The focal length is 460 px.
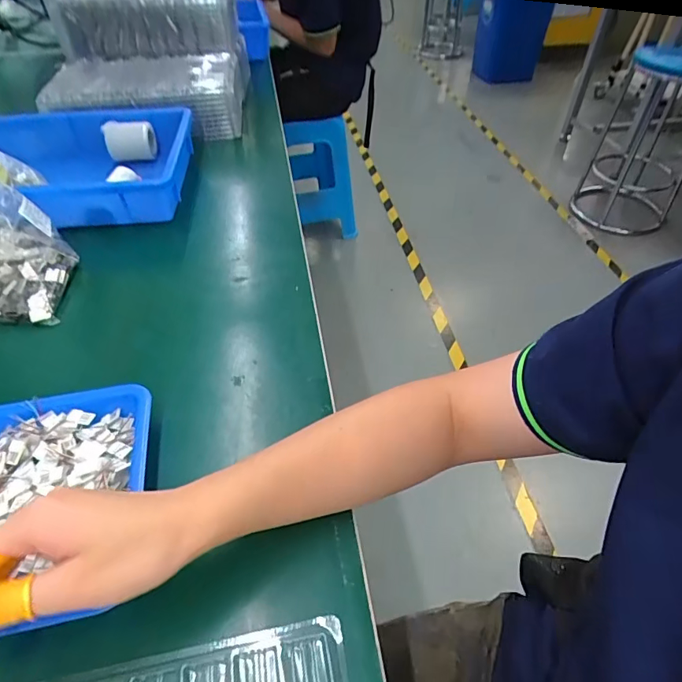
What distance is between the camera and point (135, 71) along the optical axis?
2.705ft

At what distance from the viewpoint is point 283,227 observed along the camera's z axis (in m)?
0.620

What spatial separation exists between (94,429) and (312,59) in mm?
1346

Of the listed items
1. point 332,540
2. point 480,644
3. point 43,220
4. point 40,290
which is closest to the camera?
point 332,540

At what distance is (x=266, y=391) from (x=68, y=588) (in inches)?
8.39

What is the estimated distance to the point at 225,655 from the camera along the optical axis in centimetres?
27.0

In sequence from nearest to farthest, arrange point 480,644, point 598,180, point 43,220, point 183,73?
point 480,644 < point 43,220 < point 183,73 < point 598,180

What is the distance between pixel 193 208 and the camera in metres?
0.687

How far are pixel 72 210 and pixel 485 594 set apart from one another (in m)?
1.123

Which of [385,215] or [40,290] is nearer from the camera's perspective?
[40,290]

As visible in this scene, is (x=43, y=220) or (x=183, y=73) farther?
(x=183, y=73)

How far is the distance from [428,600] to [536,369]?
979 millimetres

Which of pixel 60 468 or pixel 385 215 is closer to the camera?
pixel 60 468

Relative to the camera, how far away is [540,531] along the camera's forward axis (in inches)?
42.06

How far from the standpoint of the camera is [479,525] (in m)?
1.088

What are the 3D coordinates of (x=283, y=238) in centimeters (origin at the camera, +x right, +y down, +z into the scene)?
(-7.4, -13.1, 59.2)

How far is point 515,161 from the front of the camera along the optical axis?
2.329 meters

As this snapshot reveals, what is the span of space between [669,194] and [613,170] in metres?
0.270

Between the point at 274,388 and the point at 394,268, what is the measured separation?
1386 mm

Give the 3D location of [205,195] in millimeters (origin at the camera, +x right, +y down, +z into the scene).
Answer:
(-212, -228, 731)

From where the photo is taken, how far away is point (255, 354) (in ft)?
1.454

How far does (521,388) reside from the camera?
30.7cm

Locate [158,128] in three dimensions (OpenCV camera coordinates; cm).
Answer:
(-28.1, -32.7, 71.7)
